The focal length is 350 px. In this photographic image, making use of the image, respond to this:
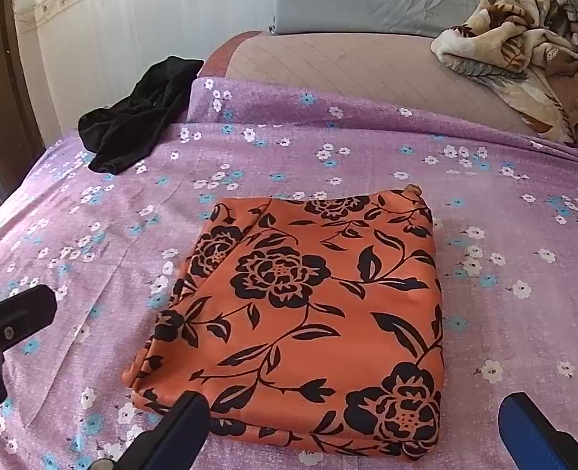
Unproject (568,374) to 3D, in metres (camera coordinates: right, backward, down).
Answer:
(0.253, -0.225, 0.121)

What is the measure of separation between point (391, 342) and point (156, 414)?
0.673 ft

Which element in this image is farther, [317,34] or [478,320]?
[317,34]

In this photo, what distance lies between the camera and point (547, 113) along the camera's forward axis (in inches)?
19.71

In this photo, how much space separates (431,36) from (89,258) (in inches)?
30.18

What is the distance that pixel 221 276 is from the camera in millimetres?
307

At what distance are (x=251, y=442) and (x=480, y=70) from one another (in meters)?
0.66

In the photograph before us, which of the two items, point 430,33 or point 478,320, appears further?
point 430,33

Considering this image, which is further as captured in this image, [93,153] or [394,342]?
[93,153]

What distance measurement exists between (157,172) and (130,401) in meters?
0.47

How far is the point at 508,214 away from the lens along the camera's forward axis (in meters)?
0.42

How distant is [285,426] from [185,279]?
0.17 m

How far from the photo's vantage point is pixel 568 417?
0.19 metres

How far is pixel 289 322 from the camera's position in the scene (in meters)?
0.26

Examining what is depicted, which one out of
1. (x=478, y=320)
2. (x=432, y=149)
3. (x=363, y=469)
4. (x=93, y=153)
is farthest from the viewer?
(x=93, y=153)

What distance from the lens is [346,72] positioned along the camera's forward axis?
0.61 meters

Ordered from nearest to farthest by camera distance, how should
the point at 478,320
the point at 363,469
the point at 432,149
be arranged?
the point at 363,469
the point at 478,320
the point at 432,149

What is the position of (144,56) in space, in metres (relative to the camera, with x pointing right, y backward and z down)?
(-0.495, -0.982, -0.595)

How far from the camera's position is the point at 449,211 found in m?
0.44

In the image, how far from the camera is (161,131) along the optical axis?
2.355ft

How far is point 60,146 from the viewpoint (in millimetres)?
867

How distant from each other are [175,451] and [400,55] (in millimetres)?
705

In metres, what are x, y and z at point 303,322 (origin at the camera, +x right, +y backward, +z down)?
(0.010, -0.257, 0.066)
